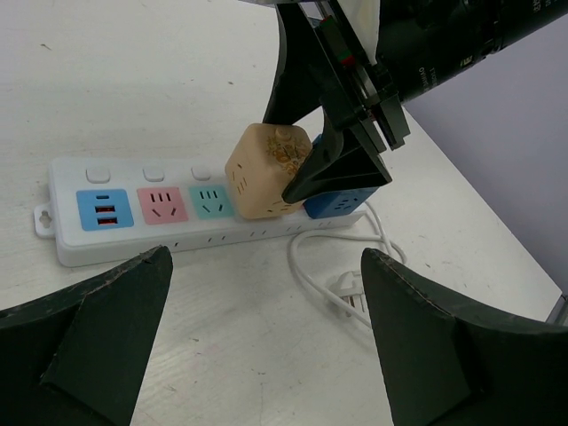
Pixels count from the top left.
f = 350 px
What advance is still needed to bring the fingertips level with the tan cube plug at [265, 173]? [millimetres]

Roughly 100 mm

Is the power strip at [124, 244] less than 90 mm away from the gripper tips or not? True or false?

False

